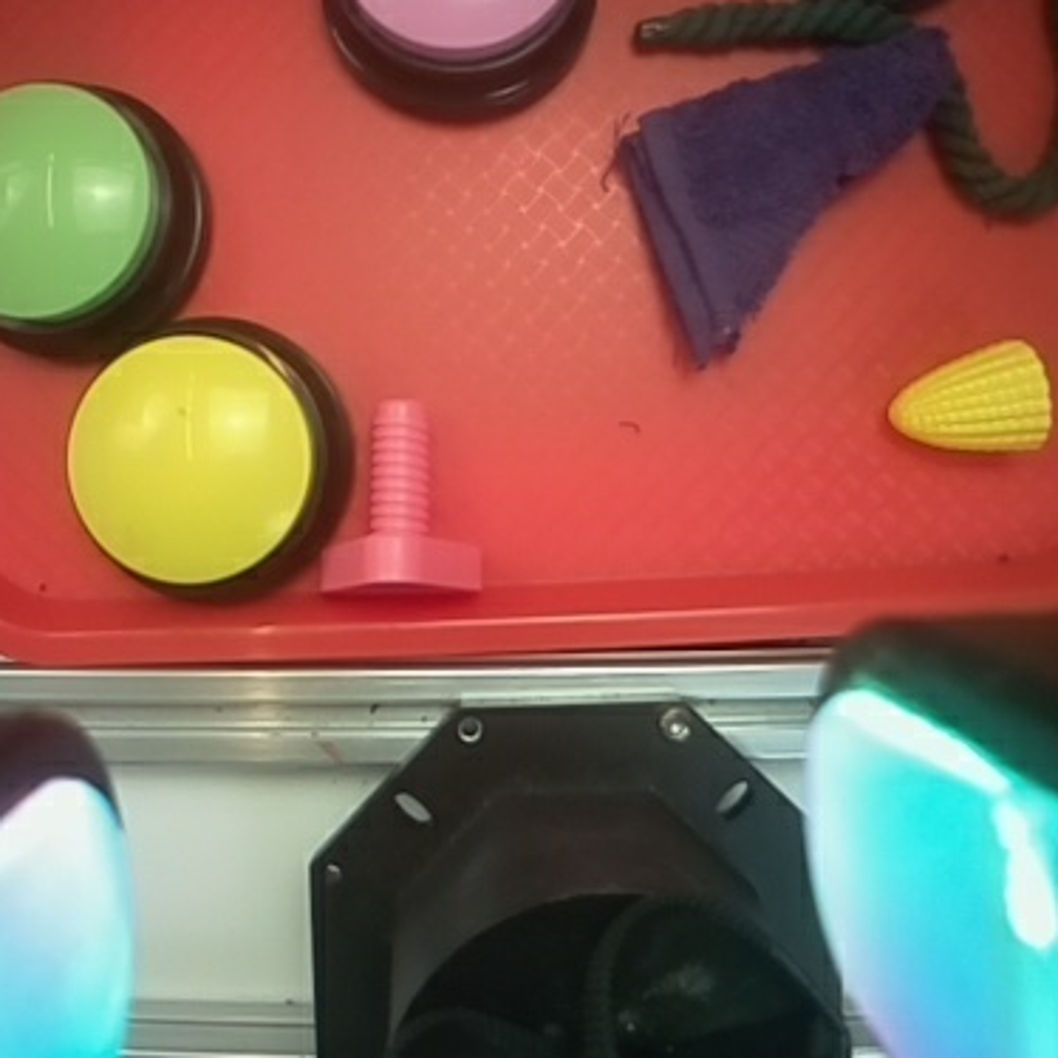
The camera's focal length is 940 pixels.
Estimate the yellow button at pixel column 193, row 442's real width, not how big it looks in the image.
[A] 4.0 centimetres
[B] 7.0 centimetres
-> [B]
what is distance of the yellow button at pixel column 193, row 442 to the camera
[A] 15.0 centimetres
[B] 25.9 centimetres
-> [B]
